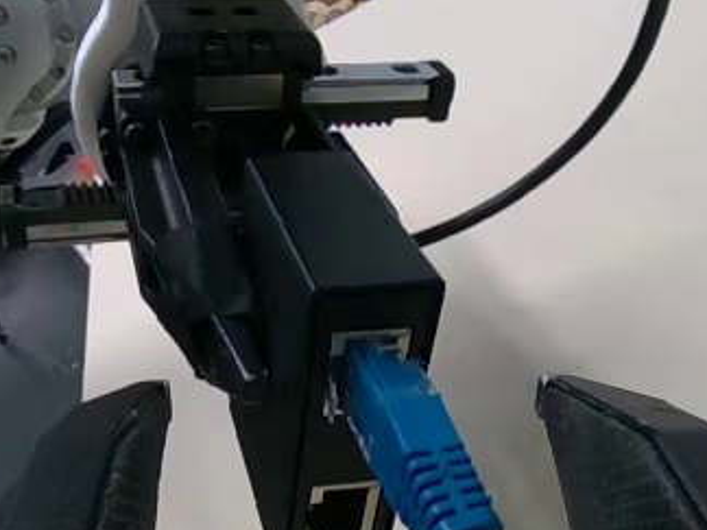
In camera coordinates, the spot at (12, 94) has a depth of 10 inches.
Seen from the camera, of the spot at (426, 267) and the spot at (317, 105) the further one is the spot at (317, 105).
The spot at (221, 345) lies at roughly 6 inches from the camera.
The estimated depth of the spot at (636, 426) from the camera is 3 inches.
The spot at (286, 158) lies at a distance from the spot at (489, 341) of about 7 inches.
Measured from the camera, the spot at (286, 158) is 6 inches away.
